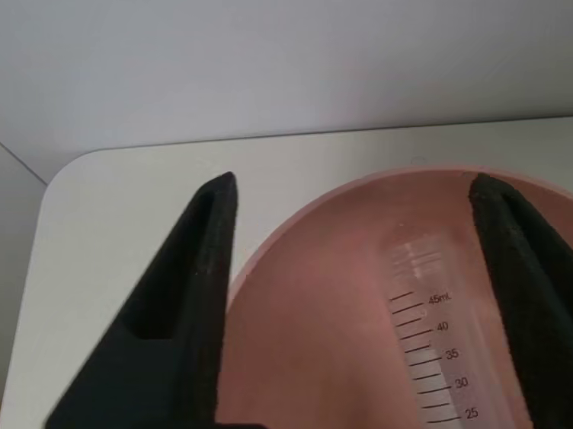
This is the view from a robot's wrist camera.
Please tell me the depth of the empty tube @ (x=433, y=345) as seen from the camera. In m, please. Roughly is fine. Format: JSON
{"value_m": 0.18}
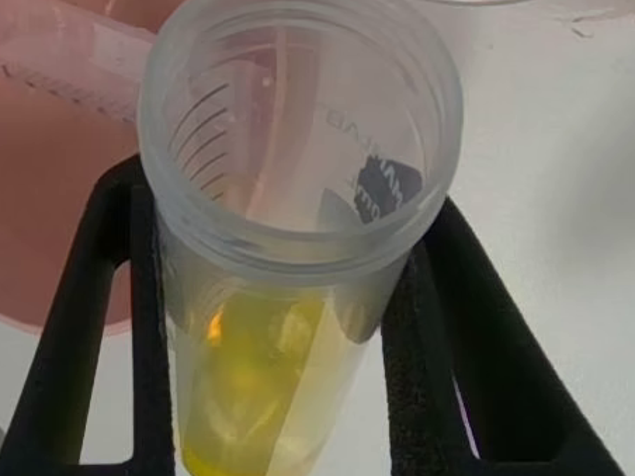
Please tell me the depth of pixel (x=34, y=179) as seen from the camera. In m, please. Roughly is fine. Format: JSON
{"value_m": 0.30}
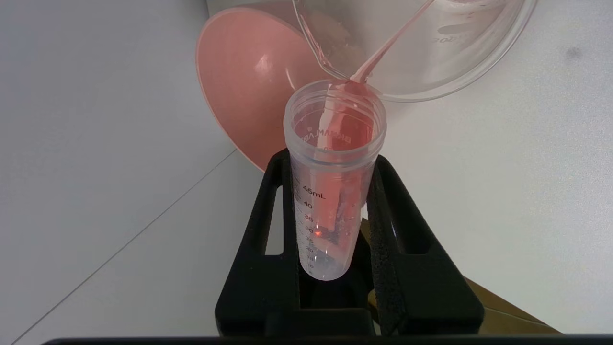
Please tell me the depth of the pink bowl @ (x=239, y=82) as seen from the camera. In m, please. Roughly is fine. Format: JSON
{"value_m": 0.27}
